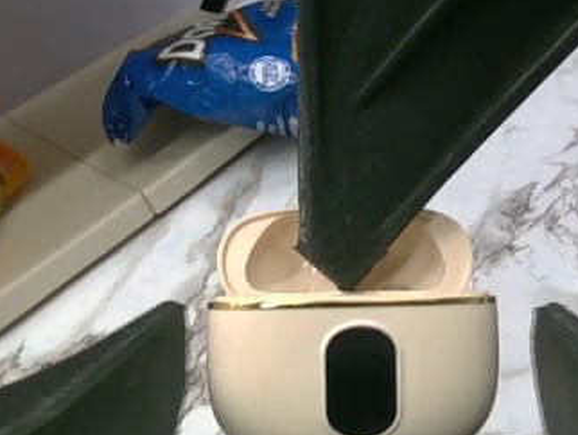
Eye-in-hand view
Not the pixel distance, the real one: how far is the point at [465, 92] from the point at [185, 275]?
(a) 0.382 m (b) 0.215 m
(a)

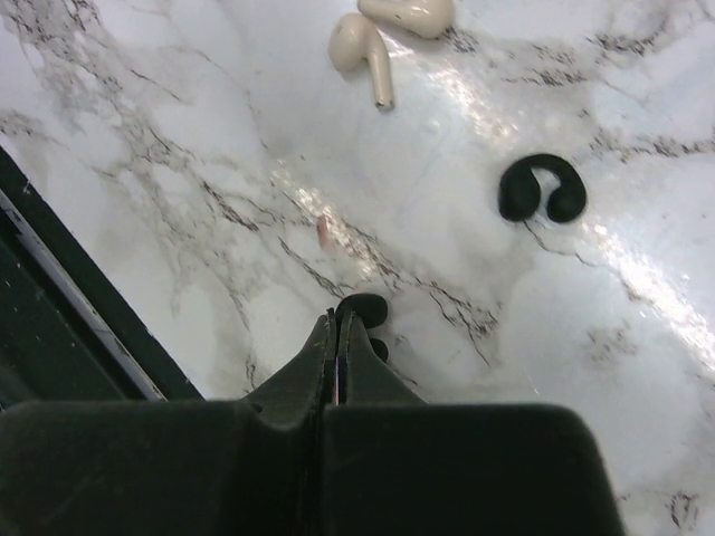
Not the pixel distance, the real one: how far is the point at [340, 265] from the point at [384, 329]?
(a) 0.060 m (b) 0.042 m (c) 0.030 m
(c)

